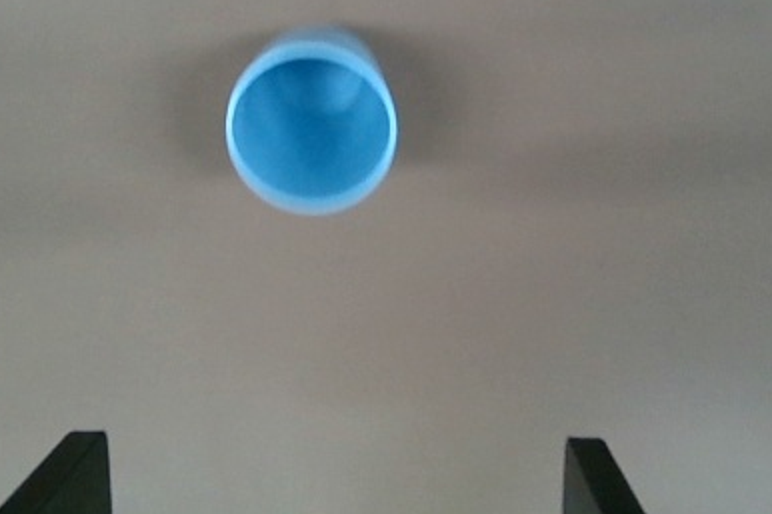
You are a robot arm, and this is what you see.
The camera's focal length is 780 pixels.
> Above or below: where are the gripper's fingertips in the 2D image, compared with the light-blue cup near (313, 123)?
Below
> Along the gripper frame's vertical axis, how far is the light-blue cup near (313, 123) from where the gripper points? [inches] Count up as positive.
2.1
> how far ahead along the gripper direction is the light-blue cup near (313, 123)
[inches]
11.6
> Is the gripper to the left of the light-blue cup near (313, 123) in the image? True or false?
False
